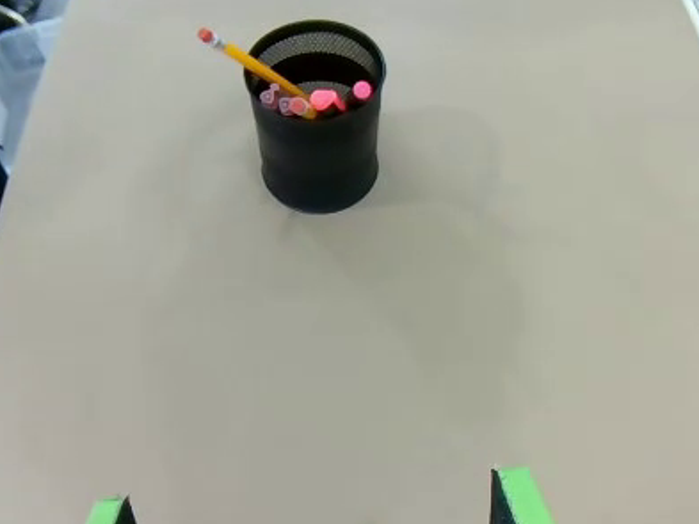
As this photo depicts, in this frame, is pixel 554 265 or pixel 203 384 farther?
pixel 554 265

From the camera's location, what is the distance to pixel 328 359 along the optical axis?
0.392 metres

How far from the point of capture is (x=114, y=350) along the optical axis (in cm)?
39.3

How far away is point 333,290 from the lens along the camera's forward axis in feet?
1.354

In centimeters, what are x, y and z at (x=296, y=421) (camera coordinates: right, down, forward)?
(-3.1, 9.5, 37.5)

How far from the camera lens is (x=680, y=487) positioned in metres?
0.355

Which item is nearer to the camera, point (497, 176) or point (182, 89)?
point (497, 176)

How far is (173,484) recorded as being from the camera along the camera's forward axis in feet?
1.168

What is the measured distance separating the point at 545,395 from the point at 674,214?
182 millimetres

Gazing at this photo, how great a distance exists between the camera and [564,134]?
1.547 feet

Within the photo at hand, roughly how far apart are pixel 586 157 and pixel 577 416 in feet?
0.649

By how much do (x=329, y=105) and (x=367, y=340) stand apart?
14.5 cm

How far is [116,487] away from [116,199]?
205 millimetres

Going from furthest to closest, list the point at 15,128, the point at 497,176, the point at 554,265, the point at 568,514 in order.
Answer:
the point at 15,128, the point at 497,176, the point at 554,265, the point at 568,514

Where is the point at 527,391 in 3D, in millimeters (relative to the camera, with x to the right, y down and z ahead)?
(111, 78, 383)

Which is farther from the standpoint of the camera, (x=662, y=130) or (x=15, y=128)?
(x=15, y=128)

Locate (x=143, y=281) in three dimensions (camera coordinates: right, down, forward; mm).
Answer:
(-137, 12, 415)

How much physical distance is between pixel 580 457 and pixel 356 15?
39.0cm

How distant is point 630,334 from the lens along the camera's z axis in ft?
1.312

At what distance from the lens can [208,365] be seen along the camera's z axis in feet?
1.280

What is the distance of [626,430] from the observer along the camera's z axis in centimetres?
37.2

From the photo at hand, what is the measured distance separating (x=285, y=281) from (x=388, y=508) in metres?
0.158

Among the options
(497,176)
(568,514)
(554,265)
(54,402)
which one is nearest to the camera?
(568,514)
